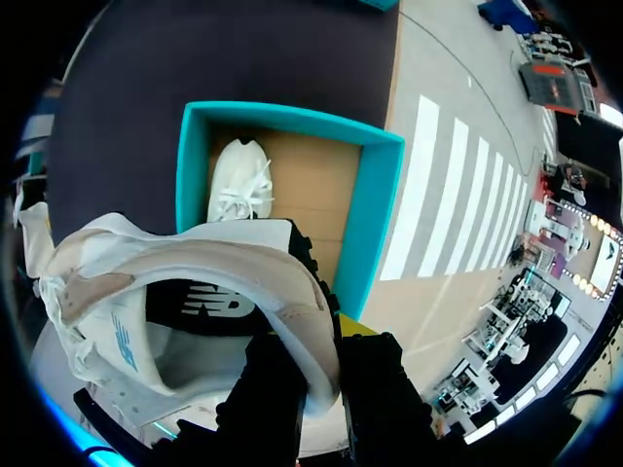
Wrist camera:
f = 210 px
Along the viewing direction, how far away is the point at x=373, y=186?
Its depth is about 33.7 cm.
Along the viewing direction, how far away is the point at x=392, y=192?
Its depth is about 28.6 cm.
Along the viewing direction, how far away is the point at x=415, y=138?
Its depth is about 122.8 cm.
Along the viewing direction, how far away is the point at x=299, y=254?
Its depth is about 13.9 cm.
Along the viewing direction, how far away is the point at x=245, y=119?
Its depth is about 25.0 cm.
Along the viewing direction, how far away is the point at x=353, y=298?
Its depth is about 38.1 cm.
